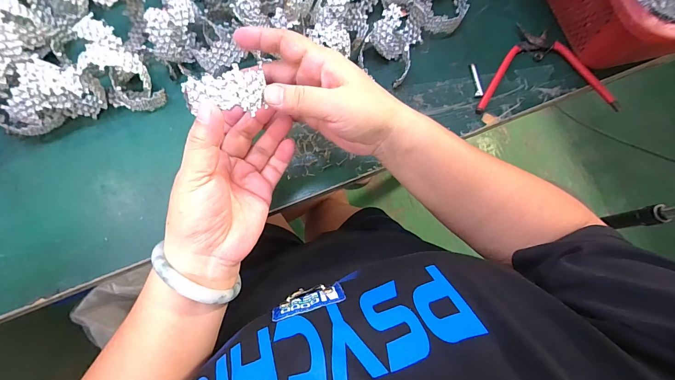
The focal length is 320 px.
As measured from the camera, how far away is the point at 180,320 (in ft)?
0.736

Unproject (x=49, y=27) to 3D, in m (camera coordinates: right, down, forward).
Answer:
(-0.304, -0.171, 0.343)

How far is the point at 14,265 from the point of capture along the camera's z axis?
309 mm

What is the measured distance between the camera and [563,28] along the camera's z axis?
0.386 m

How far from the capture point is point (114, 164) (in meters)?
0.343

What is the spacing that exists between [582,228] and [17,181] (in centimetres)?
53.7

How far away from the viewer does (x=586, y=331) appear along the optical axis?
0.169 metres

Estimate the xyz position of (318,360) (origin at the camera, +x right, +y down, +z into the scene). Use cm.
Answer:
(-1.1, 10.0, 19.0)

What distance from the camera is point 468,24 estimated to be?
1.315 ft

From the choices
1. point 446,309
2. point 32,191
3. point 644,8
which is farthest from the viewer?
point 32,191

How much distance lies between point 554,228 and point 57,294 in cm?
45.3

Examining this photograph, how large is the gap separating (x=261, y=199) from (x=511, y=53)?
340 mm

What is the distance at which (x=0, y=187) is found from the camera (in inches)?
13.04

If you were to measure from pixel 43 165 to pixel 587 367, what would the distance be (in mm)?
474

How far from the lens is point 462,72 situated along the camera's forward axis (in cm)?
38.3

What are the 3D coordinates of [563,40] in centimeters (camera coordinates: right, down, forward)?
(27.2, -18.0, 39.1)

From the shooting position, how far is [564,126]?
1.158m

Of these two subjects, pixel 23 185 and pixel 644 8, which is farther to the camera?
pixel 23 185

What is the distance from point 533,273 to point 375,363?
0.154 metres

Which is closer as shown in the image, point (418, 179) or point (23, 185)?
point (418, 179)

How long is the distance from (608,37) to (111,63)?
49.3cm

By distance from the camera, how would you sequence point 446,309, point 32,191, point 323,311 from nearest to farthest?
1. point 446,309
2. point 323,311
3. point 32,191
